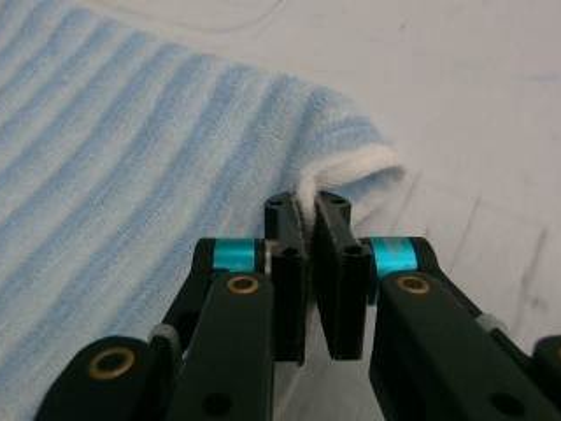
<question>How far is the surface at (349, 158) from me, looking through this camera (mm)?</question>
<answer>The camera sees the surface at (349, 158) at a depth of 105 millimetres.</answer>
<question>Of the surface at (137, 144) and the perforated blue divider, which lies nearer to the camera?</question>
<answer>I don't see any perforated blue divider in this image.</answer>
<question>Where in the image do you see the hem, and how far from the camera (in mm)?</question>
<answer>(349, 176), 105 millimetres</answer>
<question>Checking: how far is the surface at (111, 281) from my camera right now (mm)?</question>
<answer>Seen from the camera, the surface at (111, 281) lies at a depth of 118 millimetres.</answer>
